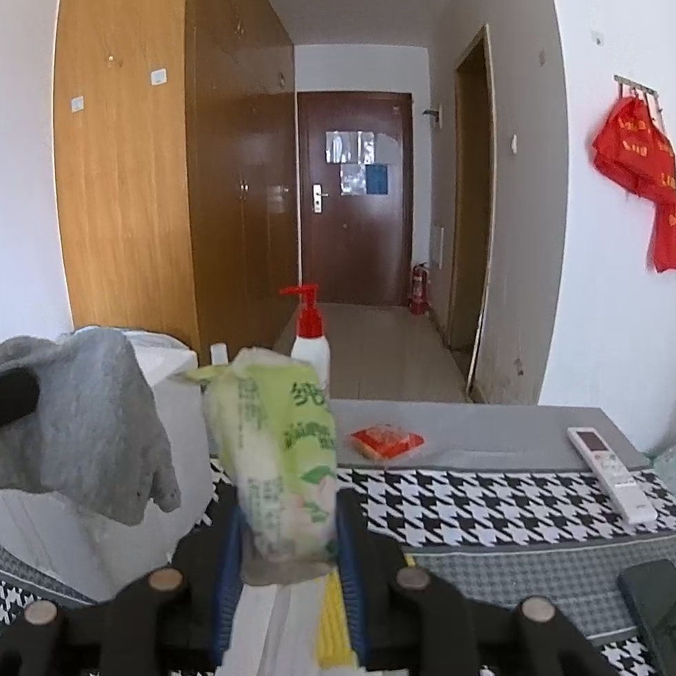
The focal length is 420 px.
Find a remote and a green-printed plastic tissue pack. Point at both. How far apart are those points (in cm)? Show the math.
Remote: pixel (621, 485), depth ≈ 36.2 cm
Green-printed plastic tissue pack: pixel (269, 417), depth ≈ 12.9 cm
Gap across the image ≈ 40.1 cm
Depth gap = 36.2 − 12.9 = 23.3 cm
Distance = √(gap across the image² + depth gap²) = √(40.1² + 23.3²) = 46.4 cm
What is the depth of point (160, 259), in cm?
145.7
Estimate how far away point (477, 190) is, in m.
2.305
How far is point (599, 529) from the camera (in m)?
0.336
